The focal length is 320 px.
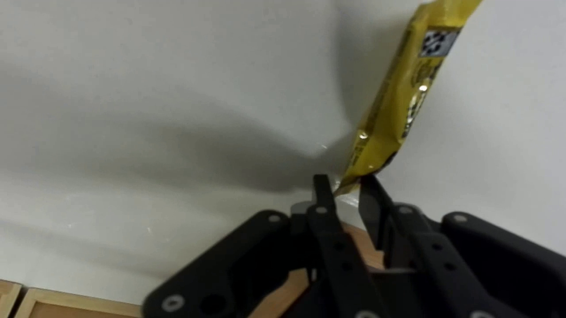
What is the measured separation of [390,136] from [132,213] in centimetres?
14.4

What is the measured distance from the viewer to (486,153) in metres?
0.187

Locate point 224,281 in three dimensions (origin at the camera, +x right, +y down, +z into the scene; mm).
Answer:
(-17, 33, 89)

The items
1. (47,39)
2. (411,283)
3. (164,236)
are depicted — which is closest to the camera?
(411,283)

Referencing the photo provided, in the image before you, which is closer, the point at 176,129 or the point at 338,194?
the point at 176,129

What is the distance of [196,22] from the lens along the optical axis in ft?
0.391

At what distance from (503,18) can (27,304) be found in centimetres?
29.2

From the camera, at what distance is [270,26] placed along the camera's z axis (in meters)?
0.123

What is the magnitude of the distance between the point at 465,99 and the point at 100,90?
0.165m

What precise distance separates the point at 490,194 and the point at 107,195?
233mm

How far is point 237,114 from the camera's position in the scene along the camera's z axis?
0.147 m

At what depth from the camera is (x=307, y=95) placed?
0.146 m

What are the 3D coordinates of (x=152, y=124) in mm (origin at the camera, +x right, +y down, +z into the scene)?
(-60, -16, 145)

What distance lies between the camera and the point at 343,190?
0.179 metres

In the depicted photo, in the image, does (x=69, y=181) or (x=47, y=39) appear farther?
(x=69, y=181)

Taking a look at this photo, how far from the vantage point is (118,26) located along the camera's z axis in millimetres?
117

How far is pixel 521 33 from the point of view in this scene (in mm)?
139

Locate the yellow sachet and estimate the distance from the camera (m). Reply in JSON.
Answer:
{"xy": [398, 102], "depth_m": 0.136}
